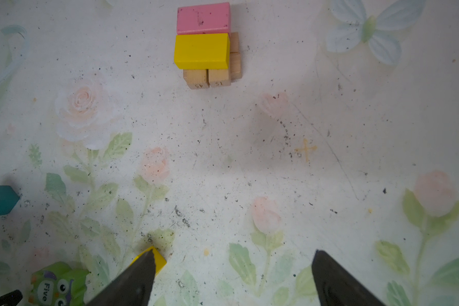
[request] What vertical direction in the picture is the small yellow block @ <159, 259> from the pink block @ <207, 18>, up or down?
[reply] down
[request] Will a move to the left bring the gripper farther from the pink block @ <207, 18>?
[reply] no
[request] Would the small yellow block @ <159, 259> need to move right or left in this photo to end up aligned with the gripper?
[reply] right
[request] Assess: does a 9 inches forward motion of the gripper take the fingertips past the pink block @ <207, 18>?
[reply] yes
